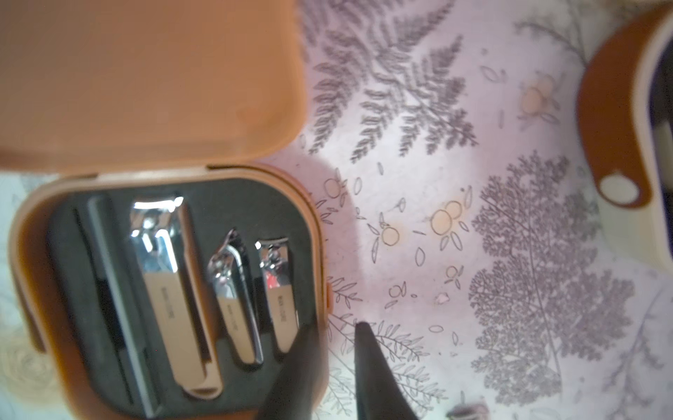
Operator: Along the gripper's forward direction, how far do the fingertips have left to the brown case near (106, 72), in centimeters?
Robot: 2.9
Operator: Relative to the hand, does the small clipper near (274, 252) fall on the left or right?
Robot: left
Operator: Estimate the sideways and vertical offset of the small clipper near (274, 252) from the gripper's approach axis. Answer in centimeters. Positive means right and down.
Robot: -2.5, -2.8
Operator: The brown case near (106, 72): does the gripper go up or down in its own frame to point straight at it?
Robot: up
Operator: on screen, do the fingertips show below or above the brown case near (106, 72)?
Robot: below
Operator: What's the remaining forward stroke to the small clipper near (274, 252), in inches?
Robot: 0.7
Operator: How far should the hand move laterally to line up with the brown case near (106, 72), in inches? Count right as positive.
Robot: -3.1
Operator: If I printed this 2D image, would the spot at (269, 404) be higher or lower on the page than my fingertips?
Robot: lower
